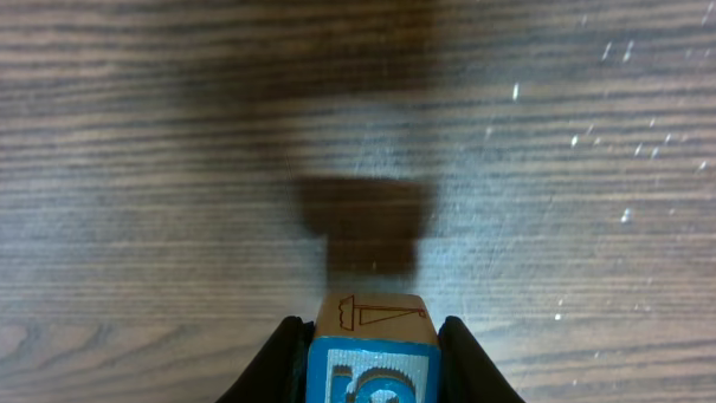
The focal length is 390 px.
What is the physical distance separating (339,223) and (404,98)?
40 mm

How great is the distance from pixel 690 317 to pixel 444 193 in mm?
94

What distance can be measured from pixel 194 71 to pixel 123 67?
0.02m

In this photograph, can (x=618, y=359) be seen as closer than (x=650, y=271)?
No

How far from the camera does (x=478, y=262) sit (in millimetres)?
113

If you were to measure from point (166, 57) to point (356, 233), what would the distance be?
0.210ft

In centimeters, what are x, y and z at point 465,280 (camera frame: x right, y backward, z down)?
(3.3, -11.7, 2.4)

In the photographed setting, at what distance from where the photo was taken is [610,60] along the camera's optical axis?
0.08 meters

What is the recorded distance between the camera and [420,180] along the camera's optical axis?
99 millimetres

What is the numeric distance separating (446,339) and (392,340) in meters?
0.01

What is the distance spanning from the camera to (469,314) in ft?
0.41

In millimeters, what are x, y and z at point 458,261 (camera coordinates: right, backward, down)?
(30, -114, 18)

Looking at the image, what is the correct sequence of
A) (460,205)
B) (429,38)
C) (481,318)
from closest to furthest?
1. (429,38)
2. (460,205)
3. (481,318)

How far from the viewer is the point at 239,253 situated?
11.8 centimetres

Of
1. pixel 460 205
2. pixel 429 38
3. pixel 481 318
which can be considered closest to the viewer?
pixel 429 38

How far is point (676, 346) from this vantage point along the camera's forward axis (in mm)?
128

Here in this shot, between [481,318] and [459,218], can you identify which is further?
[481,318]

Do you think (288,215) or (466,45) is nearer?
(466,45)

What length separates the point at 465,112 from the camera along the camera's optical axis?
3.45 inches

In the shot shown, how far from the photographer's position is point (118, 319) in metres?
0.14

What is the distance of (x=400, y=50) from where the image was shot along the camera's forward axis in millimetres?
81

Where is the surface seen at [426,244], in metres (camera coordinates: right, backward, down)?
(0.020, -0.111, 0.012)

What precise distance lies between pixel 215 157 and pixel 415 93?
5.3 cm
